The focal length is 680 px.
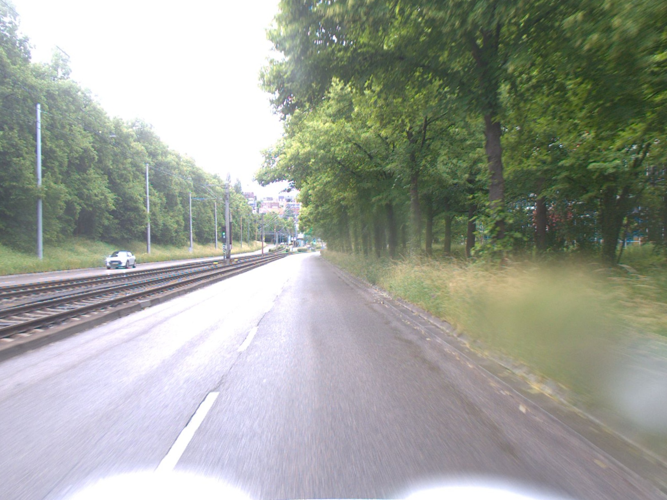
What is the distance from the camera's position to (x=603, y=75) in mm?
12891

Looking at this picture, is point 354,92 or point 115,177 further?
point 115,177

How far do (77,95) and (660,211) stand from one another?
155 feet

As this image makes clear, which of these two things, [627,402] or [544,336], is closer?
[627,402]

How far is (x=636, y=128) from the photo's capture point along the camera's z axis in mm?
14837

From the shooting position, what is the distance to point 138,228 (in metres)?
77.3

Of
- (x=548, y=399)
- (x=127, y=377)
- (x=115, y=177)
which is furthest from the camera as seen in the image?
(x=115, y=177)

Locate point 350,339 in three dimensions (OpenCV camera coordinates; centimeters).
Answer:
(27, 141, 1137)

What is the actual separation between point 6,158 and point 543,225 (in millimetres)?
37028

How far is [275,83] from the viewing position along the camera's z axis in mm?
15392

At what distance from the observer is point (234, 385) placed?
756cm

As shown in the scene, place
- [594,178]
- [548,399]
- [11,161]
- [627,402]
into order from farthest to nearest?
[11,161]
[594,178]
[548,399]
[627,402]

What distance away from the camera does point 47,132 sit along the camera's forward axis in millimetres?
54338

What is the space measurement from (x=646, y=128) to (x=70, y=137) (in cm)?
5231

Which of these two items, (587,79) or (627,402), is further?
(587,79)

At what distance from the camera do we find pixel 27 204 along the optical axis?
4788cm

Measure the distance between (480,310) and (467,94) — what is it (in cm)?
535

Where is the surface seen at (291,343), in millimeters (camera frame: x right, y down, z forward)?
(-663, 1438, 10960)

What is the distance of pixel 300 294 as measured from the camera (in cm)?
2245

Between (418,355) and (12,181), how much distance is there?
1779 inches

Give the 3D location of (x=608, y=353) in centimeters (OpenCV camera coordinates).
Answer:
(222, 80, 557)

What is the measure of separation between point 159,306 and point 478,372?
11.1 meters

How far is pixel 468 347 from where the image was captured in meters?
10.2
